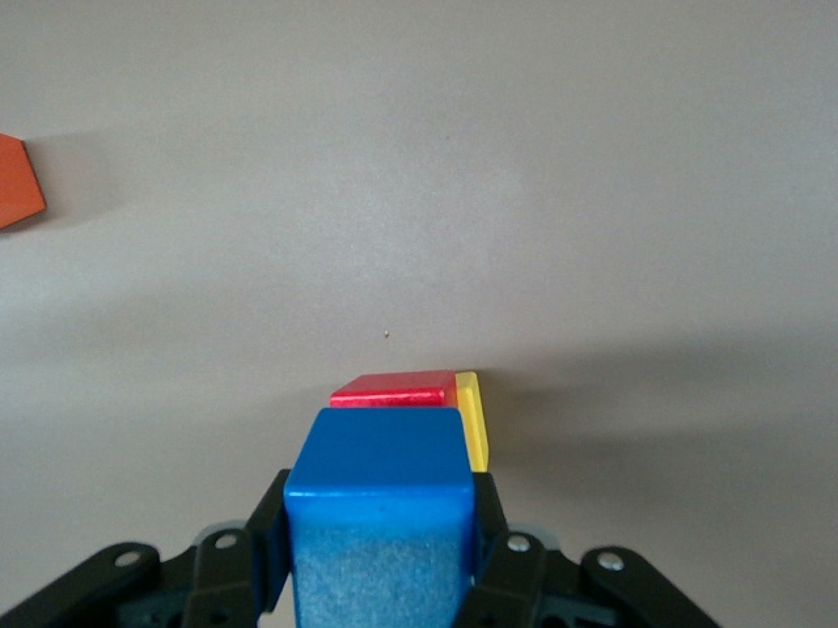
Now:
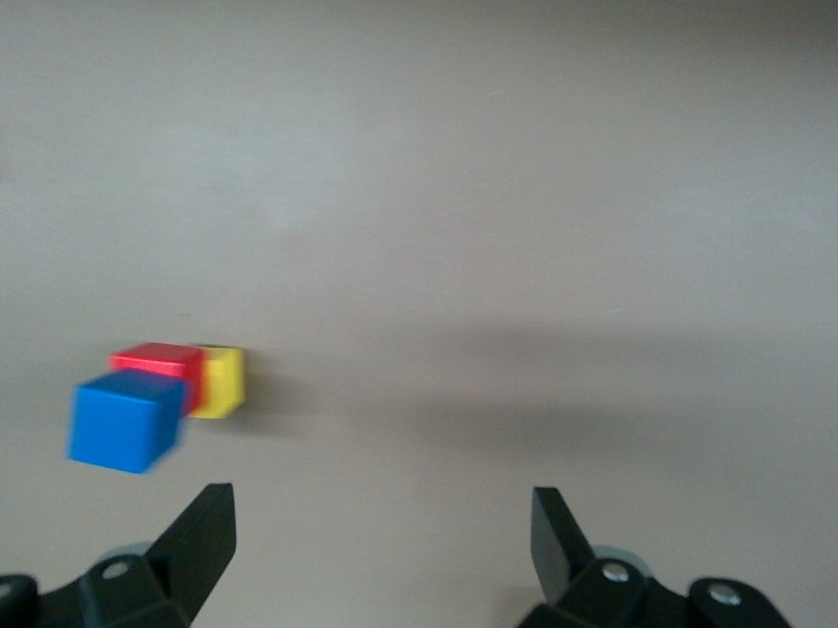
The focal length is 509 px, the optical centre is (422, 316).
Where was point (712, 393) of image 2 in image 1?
out of view
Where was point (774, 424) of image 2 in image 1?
out of view
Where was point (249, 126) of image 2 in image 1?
[431, 41]
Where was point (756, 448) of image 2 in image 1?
out of view
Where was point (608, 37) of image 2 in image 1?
out of view
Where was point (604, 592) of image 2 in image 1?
on the gripper
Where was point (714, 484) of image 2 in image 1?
out of view
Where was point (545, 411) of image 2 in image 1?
out of view
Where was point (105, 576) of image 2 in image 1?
on the gripper
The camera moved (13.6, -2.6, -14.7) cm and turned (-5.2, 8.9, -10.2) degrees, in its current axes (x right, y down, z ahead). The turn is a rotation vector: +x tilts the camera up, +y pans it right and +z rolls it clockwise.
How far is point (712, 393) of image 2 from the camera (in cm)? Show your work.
Match in image 1: out of view, so can't triangulate
Depth by eye ≈ 45.7 cm
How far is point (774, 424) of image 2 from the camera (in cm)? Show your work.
Match in image 1: out of view, so can't triangulate
Depth by eye ≈ 46.2 cm
